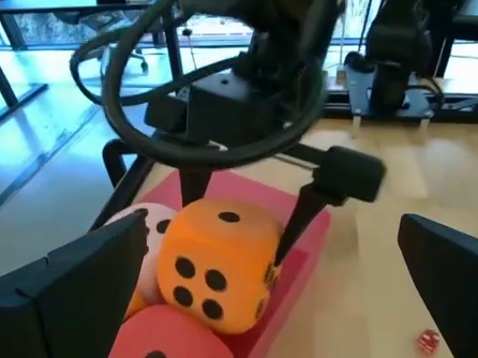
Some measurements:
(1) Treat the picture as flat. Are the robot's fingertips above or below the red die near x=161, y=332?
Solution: Above
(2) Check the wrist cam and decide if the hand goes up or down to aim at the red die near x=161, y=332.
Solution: Down
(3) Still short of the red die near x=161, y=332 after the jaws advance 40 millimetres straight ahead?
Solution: Yep
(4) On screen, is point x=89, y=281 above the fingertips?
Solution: Nope
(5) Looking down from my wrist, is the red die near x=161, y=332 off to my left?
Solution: Yep
